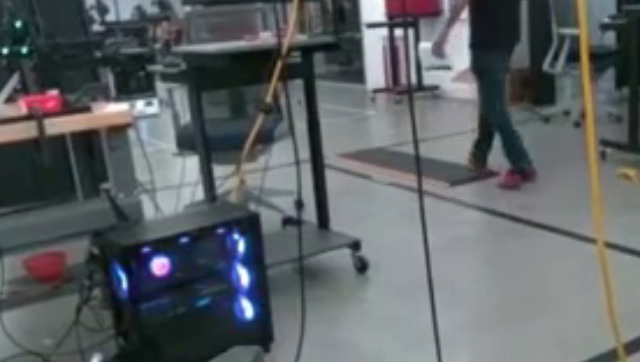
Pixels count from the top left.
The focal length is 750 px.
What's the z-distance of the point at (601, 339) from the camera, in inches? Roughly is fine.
76 in.

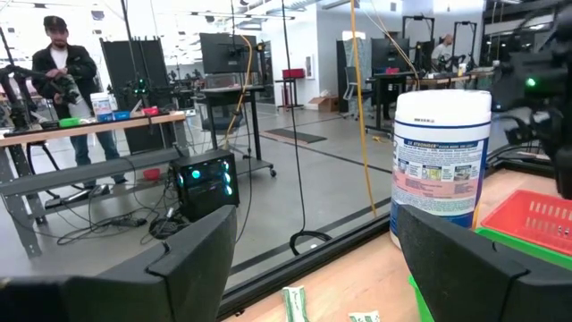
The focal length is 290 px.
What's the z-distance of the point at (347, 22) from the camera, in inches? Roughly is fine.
205 in.

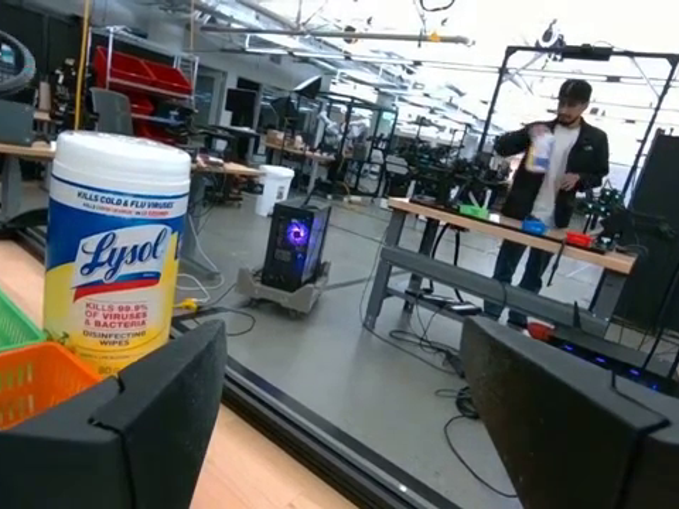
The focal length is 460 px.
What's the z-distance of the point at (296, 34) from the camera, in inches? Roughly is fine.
185 in.

